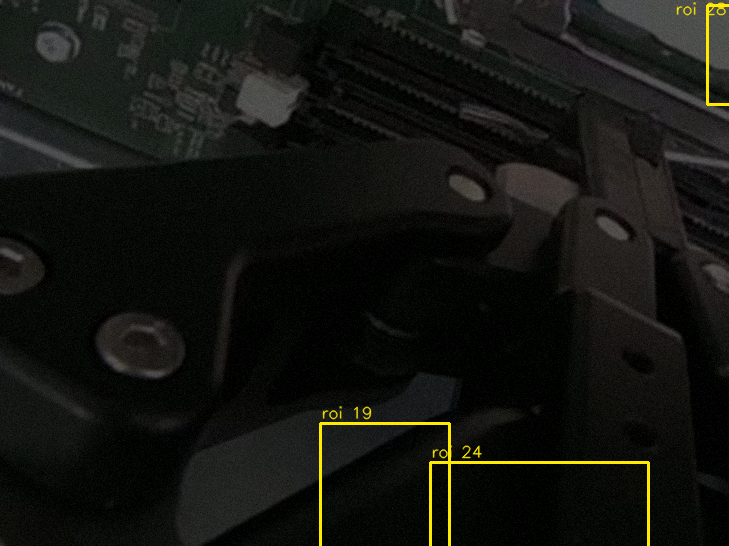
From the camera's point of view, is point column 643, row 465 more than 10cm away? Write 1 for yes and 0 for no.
0
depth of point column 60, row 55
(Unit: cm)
18.6
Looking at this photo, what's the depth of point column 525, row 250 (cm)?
11.2
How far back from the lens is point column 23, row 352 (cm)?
7.1
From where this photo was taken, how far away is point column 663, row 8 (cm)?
14.8
